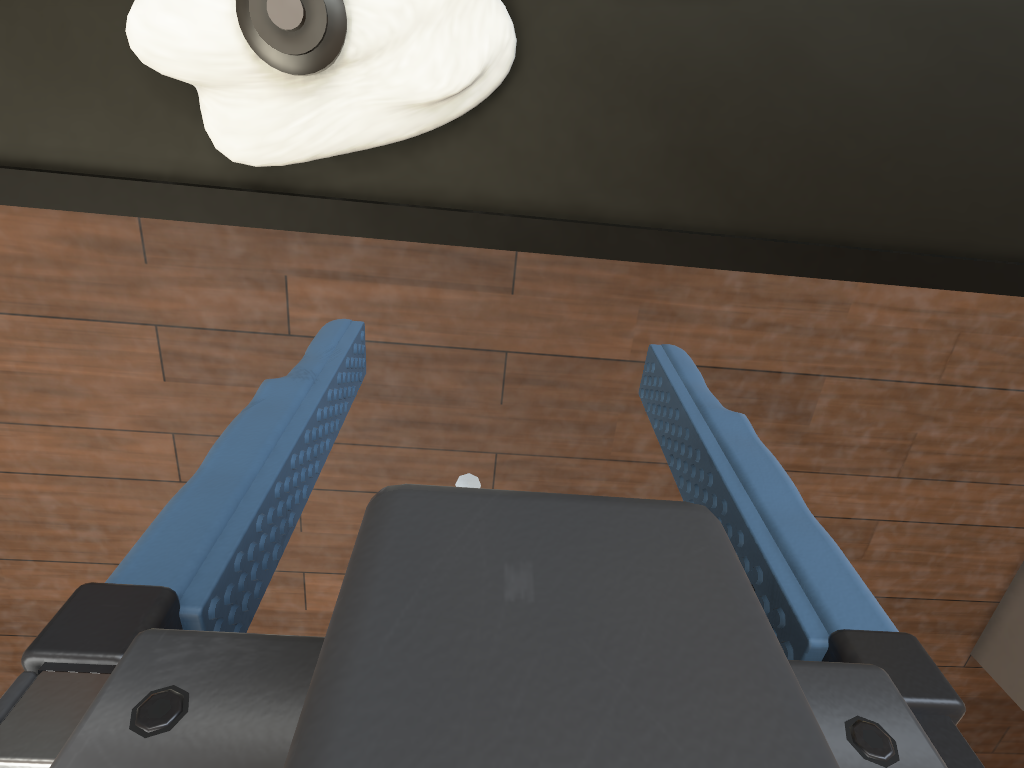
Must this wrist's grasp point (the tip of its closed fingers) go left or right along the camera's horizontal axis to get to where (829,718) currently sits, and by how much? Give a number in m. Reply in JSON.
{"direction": "right", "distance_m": 0.033}

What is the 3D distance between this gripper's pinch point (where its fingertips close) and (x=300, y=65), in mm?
372

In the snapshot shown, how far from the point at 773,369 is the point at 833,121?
3.292 ft

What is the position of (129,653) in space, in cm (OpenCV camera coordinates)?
(-3.8, 2.7, 5.7)

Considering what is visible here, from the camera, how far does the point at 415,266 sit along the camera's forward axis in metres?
1.277

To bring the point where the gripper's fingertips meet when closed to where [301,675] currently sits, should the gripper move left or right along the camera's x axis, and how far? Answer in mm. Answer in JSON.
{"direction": "left", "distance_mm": 19}

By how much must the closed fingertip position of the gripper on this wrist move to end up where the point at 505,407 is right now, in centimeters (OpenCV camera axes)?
(-1.4, 6.6, 126.0)

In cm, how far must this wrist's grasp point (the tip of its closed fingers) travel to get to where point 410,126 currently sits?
37.3

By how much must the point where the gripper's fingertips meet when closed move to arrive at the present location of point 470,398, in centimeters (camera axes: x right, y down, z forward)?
(-10.0, 4.3, 124.5)

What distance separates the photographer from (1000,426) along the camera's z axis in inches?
59.74

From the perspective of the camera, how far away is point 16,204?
0.487m

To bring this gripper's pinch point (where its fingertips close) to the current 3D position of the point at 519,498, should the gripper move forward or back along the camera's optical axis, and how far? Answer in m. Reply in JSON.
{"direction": "back", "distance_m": 0.119}

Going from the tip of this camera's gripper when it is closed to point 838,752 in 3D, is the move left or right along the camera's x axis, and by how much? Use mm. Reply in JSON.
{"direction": "right", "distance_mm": 33}

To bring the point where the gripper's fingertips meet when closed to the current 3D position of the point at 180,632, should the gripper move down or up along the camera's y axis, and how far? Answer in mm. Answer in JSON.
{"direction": "down", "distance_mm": 33}

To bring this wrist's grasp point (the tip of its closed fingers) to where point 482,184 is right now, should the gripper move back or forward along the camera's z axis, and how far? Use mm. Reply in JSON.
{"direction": "forward", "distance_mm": 344}

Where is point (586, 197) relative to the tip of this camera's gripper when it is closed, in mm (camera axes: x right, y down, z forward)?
(69, -161, 352)

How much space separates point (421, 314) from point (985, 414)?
57.96 inches

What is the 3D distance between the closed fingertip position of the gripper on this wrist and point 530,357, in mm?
1211

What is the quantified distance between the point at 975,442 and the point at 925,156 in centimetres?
137.9

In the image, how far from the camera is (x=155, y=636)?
5.9 cm
